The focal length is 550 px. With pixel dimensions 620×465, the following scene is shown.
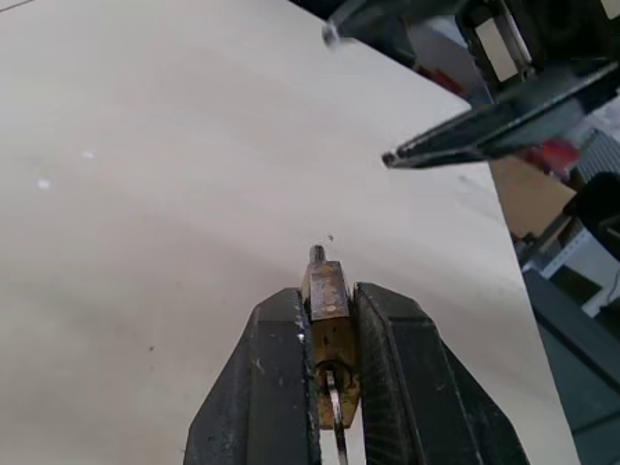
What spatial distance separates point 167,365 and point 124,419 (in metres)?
0.027

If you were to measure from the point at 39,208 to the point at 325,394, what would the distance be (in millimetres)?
167

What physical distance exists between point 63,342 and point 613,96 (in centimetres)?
18.2

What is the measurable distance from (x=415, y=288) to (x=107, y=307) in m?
0.177

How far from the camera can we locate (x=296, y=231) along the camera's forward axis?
29.1 centimetres

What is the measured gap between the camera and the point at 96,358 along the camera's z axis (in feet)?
0.572

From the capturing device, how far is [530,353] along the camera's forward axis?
0.320m

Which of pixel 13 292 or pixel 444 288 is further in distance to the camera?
pixel 444 288

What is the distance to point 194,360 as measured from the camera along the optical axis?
19.4 centimetres

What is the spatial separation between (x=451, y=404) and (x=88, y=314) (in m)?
0.152

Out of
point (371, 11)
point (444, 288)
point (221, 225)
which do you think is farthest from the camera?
point (444, 288)

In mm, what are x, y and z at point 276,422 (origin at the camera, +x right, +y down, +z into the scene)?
(-4, 22, 62)

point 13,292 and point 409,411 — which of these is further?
point 13,292

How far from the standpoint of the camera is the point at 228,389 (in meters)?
0.069

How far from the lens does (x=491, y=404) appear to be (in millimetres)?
69

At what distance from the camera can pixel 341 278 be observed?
4.17 inches

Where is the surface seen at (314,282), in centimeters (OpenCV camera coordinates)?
(0.1, 1.0, 10.4)

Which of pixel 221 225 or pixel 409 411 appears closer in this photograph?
pixel 409 411

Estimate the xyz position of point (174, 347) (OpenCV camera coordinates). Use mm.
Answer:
(-49, 42, 194)

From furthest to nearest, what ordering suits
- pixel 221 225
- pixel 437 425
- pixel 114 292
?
pixel 221 225 > pixel 114 292 > pixel 437 425

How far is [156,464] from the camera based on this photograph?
0.515 ft

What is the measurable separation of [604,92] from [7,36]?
290 mm

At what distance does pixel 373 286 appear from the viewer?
9.5cm
